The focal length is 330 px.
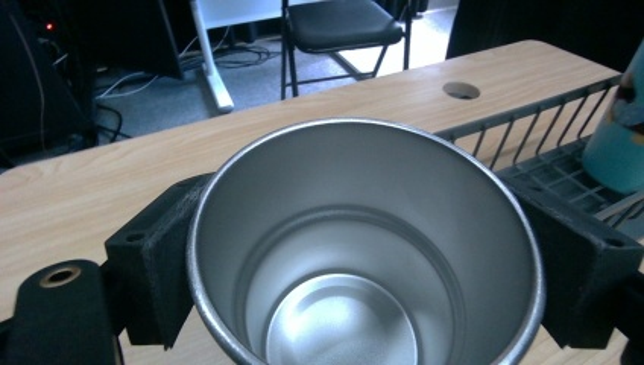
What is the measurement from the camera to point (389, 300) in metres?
0.109

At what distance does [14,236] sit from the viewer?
0.927 ft

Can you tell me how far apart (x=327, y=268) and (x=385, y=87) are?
394 millimetres

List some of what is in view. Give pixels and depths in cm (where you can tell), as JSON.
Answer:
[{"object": "silver metal cup", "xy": [365, 251], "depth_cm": 11.0}, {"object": "dark wire basket", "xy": [532, 137]}, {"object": "teal cup", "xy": [618, 143], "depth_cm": 24.0}]

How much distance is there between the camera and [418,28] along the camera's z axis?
7.472ft

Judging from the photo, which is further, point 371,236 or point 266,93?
point 266,93

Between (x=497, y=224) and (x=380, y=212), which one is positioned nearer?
(x=497, y=224)

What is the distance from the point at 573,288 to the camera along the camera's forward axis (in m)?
0.067

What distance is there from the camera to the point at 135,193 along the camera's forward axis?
0.317 m

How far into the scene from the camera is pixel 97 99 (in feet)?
5.336

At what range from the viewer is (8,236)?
283mm

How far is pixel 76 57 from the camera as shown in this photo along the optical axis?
1.543 metres

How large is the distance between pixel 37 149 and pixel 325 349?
1577 millimetres

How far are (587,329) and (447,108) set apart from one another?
1.279 ft

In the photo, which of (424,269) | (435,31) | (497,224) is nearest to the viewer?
(497,224)

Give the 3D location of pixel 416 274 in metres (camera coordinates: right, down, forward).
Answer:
(0.029, 0.028, 0.102)

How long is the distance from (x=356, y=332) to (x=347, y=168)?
2.03 inches

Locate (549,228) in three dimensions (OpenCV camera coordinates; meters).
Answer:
(0.051, 0.010, 0.074)
